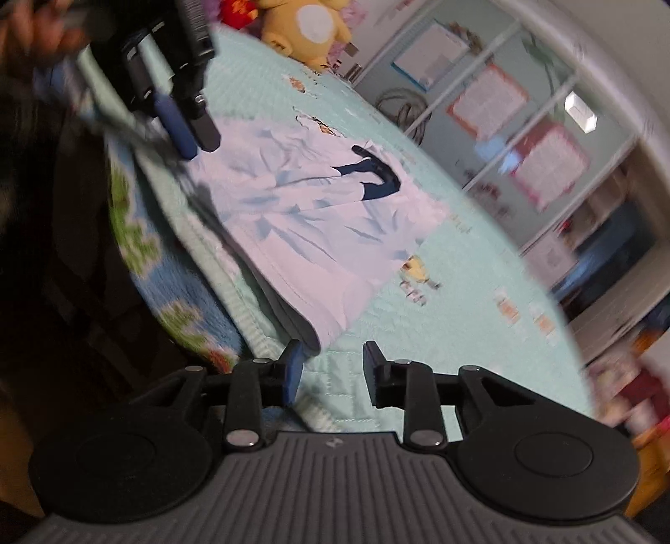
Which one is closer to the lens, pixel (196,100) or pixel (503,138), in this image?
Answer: Pixel (196,100) sits closer.
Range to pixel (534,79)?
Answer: I'd say 1.75m.
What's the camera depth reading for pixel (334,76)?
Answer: Approximately 1.60m.
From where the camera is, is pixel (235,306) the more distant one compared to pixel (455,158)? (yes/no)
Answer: No.
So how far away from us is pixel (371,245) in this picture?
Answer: 0.32m, roughly.
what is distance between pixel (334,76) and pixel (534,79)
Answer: It's about 1.62m.
